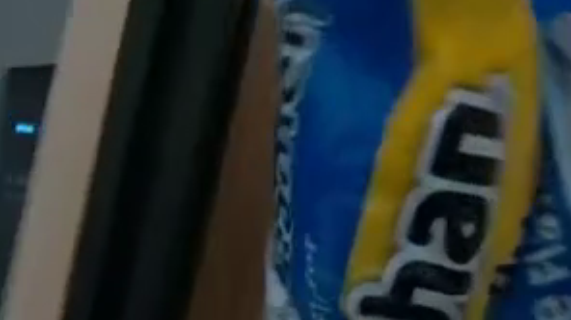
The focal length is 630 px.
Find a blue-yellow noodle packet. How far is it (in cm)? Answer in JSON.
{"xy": [409, 39], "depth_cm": 6.8}
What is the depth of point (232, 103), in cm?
12.2
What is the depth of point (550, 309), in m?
0.084
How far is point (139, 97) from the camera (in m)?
0.112
